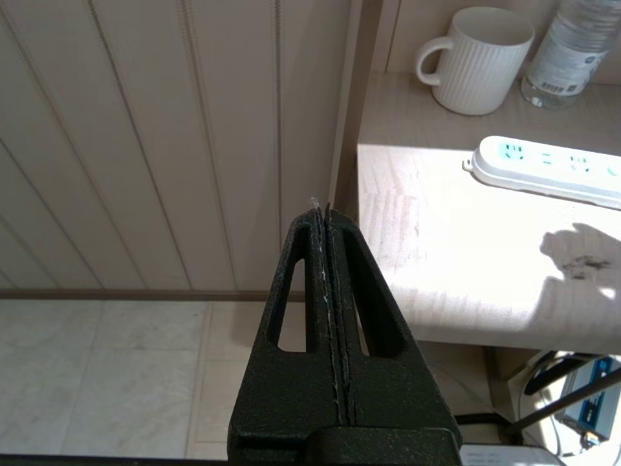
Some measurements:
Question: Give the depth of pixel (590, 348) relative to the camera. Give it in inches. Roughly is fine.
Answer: about 17 in

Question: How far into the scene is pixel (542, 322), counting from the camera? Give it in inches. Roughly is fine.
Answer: about 17 in

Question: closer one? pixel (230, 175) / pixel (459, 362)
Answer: pixel (230, 175)

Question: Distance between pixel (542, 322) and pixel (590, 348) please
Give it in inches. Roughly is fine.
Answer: about 3 in

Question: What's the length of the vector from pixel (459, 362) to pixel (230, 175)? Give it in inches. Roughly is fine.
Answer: about 32 in

